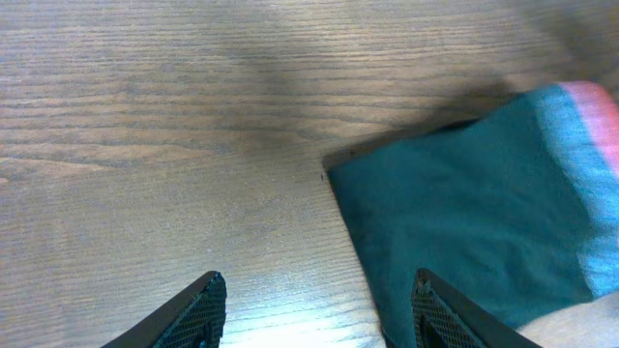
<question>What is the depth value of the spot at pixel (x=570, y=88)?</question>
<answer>27.1 cm.</answer>
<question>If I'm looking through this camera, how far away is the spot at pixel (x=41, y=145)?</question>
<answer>26.1 cm.</answer>
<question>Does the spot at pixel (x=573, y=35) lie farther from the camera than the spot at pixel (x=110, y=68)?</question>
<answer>Yes.</answer>
